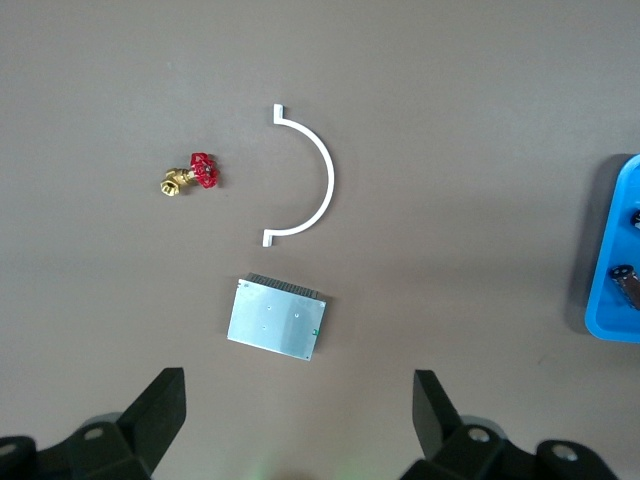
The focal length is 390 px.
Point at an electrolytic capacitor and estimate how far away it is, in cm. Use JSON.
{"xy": [625, 275], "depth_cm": 52.9}
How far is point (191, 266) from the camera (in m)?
0.597
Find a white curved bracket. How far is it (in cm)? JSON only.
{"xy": [278, 110], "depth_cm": 52.1}
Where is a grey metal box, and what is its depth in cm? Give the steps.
Position in the image: (276, 315)
Edge pixels: (234, 304), (319, 327)
Size in pixels = sqrt((319 - 234)^2 + (327 - 304)^2) = 88 px
Real size ≈ 12.8 cm
Distance from the camera = focal length * real size / size in pixels = 390 * 12.8 / 88 = 56.7 cm
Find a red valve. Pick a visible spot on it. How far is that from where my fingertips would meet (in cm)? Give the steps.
Where the fingertips would meet: pixel (298, 390), depth ≈ 16.4 cm
Red valve: pixel (203, 167), depth ≈ 52.2 cm
Forward = object depth - fingertip depth = 52.2 - 16.4 = 35.8 cm
Right of the fingertips ≈ -15.1 cm
Down from the fingertips ≈ -16.6 cm
Distance = sqrt(forward^2 + right^2 + down^2) = sqrt(35.8^2 + (-15.1)^2 + (-16.6)^2) = 42.3 cm
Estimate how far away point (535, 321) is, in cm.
57.9
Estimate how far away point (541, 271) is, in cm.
56.2
